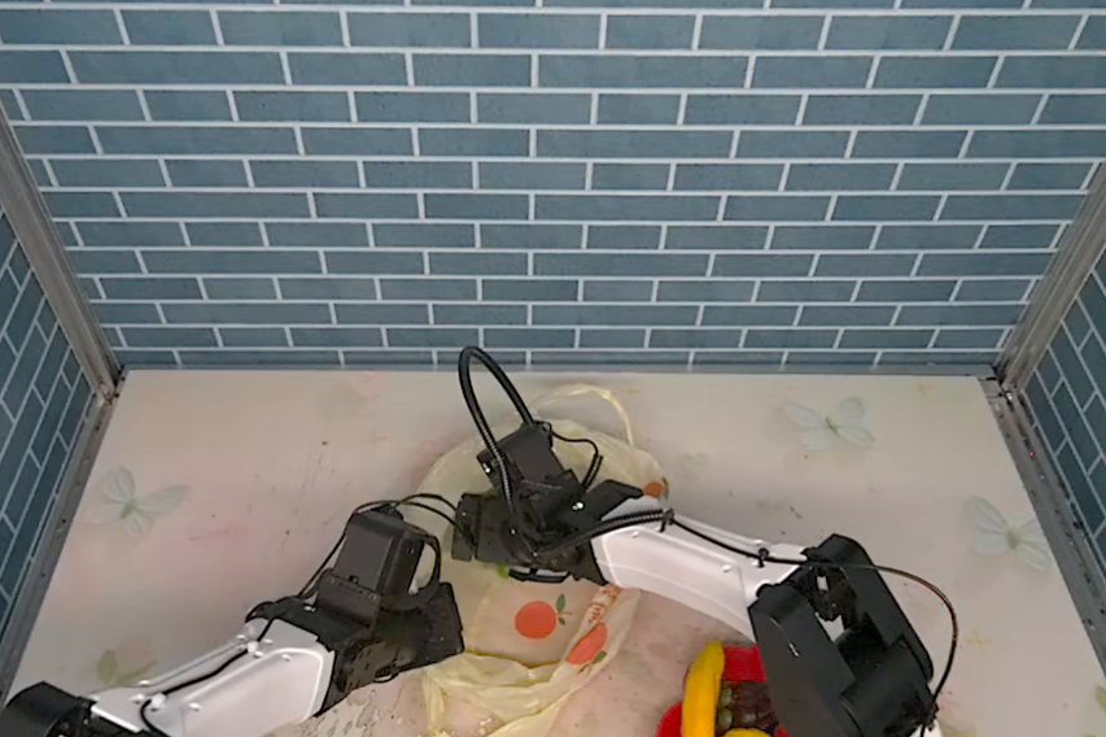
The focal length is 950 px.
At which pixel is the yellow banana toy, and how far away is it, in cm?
(700, 697), 87.2 cm
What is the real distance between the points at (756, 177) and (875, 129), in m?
0.129
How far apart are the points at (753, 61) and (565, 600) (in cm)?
57.8
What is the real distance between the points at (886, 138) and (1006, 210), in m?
0.194
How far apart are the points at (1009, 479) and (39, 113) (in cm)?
116.5
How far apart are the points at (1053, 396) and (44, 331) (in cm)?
124.5
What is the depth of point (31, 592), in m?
1.081
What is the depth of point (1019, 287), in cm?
118.1
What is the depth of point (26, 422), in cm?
108.3
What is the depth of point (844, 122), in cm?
100.5
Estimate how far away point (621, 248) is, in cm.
112.1
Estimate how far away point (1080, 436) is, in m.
1.141
